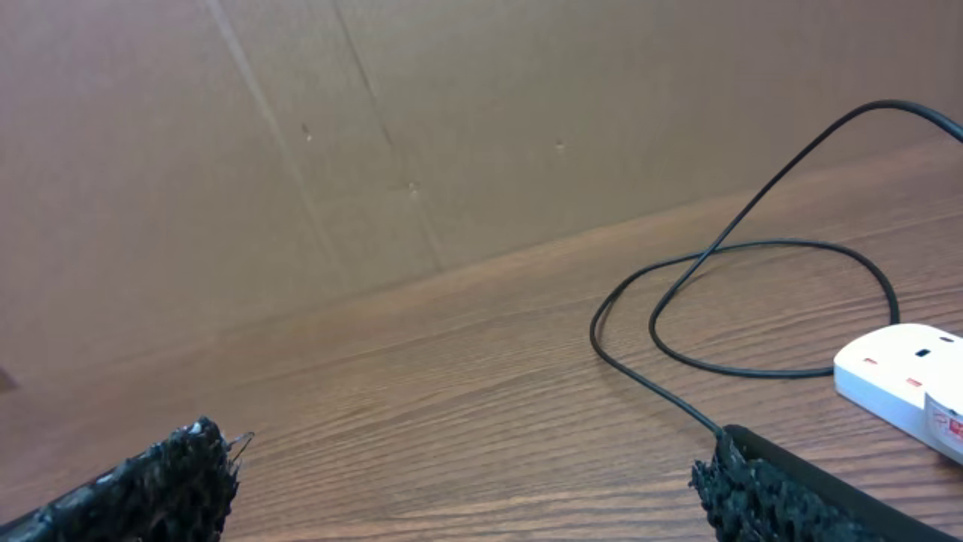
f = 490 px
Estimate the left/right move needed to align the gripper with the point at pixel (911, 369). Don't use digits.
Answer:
right: twenty-three centimetres
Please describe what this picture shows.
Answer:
The picture shows two dark, rough-textured gripper fingers above a brown wood-grain surface, with a black cable and a white power socket to the right and a plain brownish panel behind.
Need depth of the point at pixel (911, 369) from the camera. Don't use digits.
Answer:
twenty-six centimetres
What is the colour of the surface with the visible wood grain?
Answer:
The wood-grain surface is brown.
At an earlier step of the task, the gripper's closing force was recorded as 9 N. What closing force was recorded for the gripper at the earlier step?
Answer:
9 N.
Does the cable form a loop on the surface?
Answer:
Yes, it does.
